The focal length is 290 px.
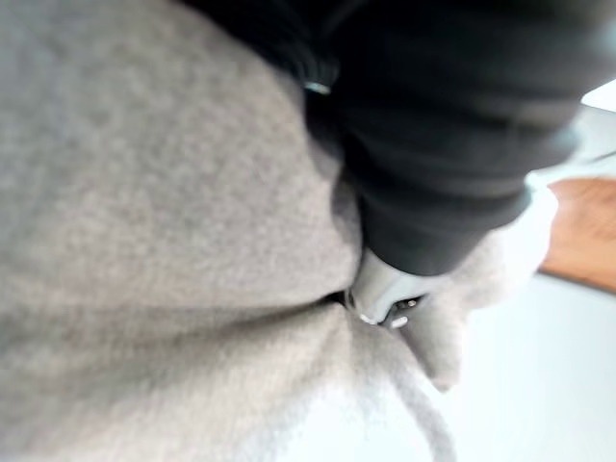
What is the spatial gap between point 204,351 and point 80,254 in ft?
0.121

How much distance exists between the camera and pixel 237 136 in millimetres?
72

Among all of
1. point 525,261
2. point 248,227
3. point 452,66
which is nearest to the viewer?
point 452,66

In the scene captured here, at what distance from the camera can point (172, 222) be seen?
72 mm

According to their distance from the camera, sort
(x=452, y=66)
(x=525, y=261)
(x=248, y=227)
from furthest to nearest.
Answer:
1. (x=525, y=261)
2. (x=248, y=227)
3. (x=452, y=66)

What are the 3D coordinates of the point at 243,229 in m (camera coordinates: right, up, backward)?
(-0.021, 0.003, -0.082)

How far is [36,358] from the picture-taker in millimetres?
58

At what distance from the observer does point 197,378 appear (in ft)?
0.241

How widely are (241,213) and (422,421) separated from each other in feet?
0.318

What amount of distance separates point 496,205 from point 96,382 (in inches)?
4.02

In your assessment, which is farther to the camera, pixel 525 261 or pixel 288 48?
pixel 525 261

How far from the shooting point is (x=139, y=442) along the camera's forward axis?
6.8 centimetres

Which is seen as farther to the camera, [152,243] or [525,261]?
[525,261]

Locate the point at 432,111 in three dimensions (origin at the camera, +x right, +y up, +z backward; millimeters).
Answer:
(24, 26, -60)

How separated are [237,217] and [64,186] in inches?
1.43

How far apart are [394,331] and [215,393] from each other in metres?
0.070

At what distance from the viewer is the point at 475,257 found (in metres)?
0.101

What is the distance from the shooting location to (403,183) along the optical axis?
7.0cm

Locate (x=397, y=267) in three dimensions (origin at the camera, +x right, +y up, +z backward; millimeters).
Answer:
(24, -8, -89)

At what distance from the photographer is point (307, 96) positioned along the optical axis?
0.070 metres

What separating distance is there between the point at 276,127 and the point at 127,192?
38 mm

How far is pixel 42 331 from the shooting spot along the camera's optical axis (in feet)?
0.197

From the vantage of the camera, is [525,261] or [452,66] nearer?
[452,66]
